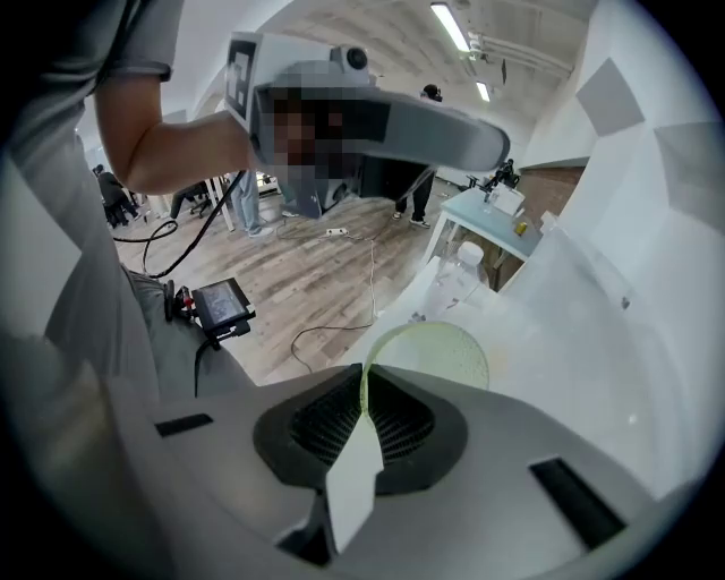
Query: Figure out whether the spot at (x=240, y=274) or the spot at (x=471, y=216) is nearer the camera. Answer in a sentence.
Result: Of the two, the spot at (x=471, y=216) and the spot at (x=240, y=274), the one nearest the camera is the spot at (x=471, y=216).
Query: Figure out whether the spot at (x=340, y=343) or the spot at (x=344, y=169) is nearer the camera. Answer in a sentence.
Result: Of the two, the spot at (x=344, y=169) and the spot at (x=340, y=343), the one nearest the camera is the spot at (x=344, y=169).
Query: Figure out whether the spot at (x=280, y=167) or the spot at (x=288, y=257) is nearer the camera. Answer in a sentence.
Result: Of the two, the spot at (x=288, y=257) and the spot at (x=280, y=167), the one nearest the camera is the spot at (x=280, y=167).
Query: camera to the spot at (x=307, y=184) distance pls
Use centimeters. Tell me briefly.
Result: The camera depth at the spot at (x=307, y=184) is 11.1 centimetres.
